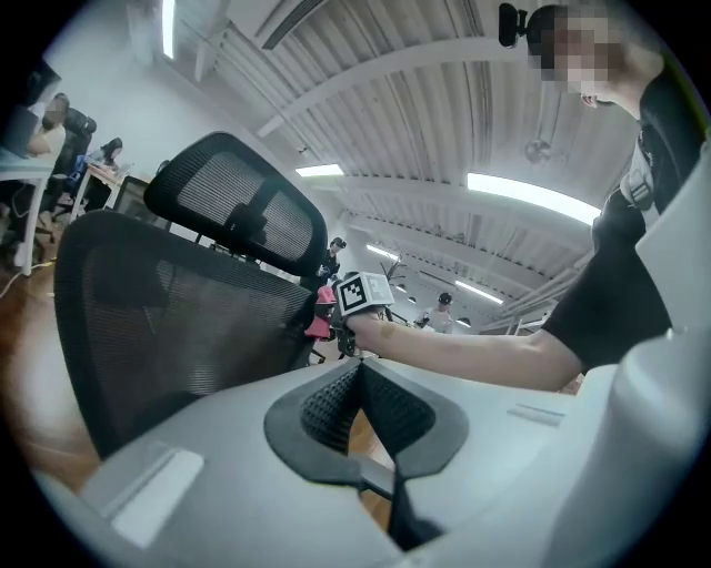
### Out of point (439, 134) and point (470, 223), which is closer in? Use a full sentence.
Between point (439, 134) and point (470, 223), the one more in the foreground is point (439, 134).

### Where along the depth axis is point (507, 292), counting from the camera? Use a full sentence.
Point (507, 292) has a depth from the camera of 333 cm.

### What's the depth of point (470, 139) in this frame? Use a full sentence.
Looking through the camera, point (470, 139) is about 119 cm away.

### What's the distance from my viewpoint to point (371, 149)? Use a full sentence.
From the viewpoint of this photo, point (371, 149) is 209 cm away.

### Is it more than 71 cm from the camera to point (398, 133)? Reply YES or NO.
YES

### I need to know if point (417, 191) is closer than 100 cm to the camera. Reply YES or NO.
NO

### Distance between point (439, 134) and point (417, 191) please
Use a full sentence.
distance from point (439, 134) to point (417, 191) is roughly 88 cm

